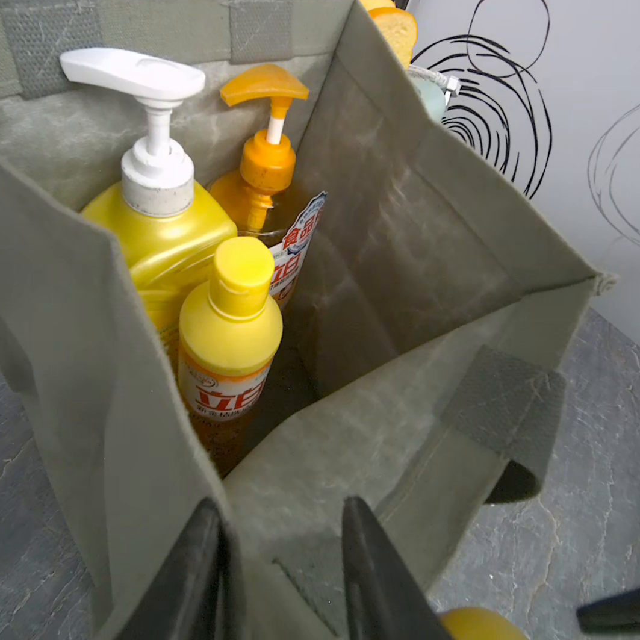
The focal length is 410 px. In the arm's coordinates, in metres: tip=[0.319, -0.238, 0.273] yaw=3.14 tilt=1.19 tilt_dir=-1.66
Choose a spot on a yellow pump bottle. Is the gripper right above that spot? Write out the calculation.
Yellow pump bottle: at (170, 224)
Spot straight below the gripper: (248, 552)
Error right in the image ≈ -0.048 m
Error up in the image ≈ 0.133 m
Image right, in the arm's axes = (cos(yaw), sin(yaw)) = (cos(3.14), sin(3.14)) = (-1.000, 0.002)
Image up, in the arm's axes = (-sin(yaw), cos(yaw)) = (-0.002, -1.000)
Move = error right × image right + error up × image up = -0.048 × (-1.000, 0.002) + 0.133 × (-0.002, -1.000) = (0.048, -0.133) m
Target = tip + move = (0.319, -0.238) + (0.048, -0.133) = (0.367, -0.371) m
Length of the move = √(0.048² + (-0.133)²) = 0.141 m
Lined up (within 0.02 m)? 0.141 ≥ 0.02, so no
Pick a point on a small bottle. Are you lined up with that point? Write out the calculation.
Small bottle: at (230, 317)
Spot straight below the gripper: (248, 552)
Error right in the image ≈ -0.013 m
Error up in the image ≈ 0.089 m
Image right, in the arm's axes = (cos(yaw), sin(yaw)) = (cos(3.14), sin(3.14)) = (-1.000, 0.002)
Image up, in the arm's axes = (-sin(yaw), cos(yaw)) = (-0.002, -1.000)
Move = error right × image right + error up × image up = -0.013 × (-1.000, 0.002) + 0.089 × (-0.002, -1.000) = (0.013, -0.089) m
Target = tip + move = (0.319, -0.238) + (0.013, -0.089) = (0.332, -0.327) m
Length of the move = √(0.013² + (-0.089)²) = 0.090 m
Lined up (within 0.02 m)? 0.090 ≥ 0.02, so no
